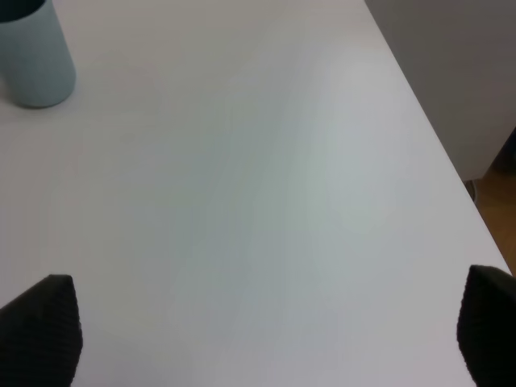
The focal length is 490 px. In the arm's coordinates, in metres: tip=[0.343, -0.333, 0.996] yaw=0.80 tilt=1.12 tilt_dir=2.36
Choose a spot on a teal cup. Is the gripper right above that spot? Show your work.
Teal cup: at (32, 56)
Where the gripper would land: below the image
Offset right in the image: about -0.181 m
Offset up in the image: about 0.307 m
Image right, in the arm's axes = (cos(yaw), sin(yaw)) = (cos(0.80), sin(0.80)) = (0.697, 0.717)
Image up, in the arm's axes = (-sin(yaw), cos(yaw)) = (-0.717, 0.697)
Move = offset right * image right + offset up * image up = -0.181 * (0.697, 0.717) + 0.307 * (-0.717, 0.697) = (-0.346, 0.084) m
New position = tip + move = (0.343, -0.333) + (-0.346, 0.084) = (-0.003, -0.249) m
Length of the move = sqrt((-0.346)^2 + 0.084^2) = 0.356 m
Lined up (within 0.02 m)? 0.356 >= 0.02, so no
